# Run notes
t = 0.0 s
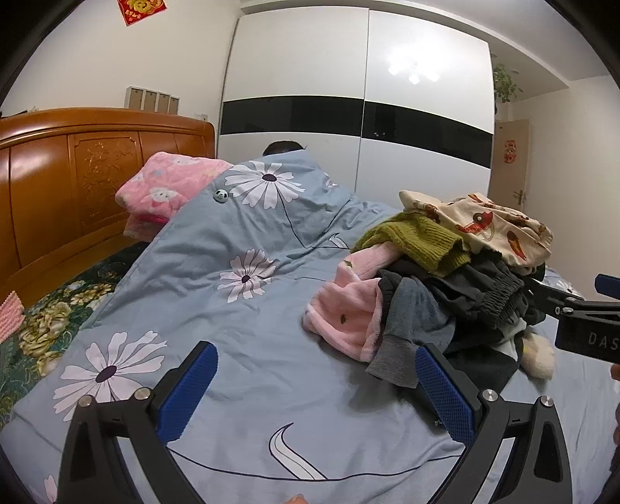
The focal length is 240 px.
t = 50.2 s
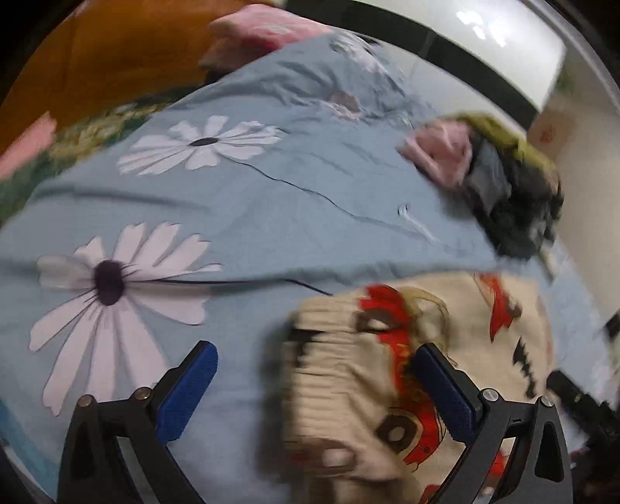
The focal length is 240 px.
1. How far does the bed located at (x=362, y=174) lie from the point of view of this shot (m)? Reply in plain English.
Somewhere near 0.33 m.
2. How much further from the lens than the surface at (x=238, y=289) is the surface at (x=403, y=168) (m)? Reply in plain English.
Approximately 0.24 m.
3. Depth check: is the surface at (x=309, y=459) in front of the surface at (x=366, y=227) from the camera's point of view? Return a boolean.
True
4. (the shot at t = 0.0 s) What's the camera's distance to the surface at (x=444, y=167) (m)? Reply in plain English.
Roughly 1.39 m from the viewpoint.
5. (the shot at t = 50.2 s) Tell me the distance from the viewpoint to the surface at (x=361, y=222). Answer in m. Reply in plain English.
0.25 m, roughly.
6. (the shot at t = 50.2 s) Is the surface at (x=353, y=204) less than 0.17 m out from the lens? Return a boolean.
False
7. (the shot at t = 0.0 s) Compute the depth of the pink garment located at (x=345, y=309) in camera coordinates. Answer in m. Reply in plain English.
About 0.37 m from the camera.
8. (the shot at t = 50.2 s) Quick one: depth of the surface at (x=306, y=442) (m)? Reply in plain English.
Around 0.08 m.
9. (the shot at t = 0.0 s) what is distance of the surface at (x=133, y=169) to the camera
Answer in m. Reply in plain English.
About 0.72 m.
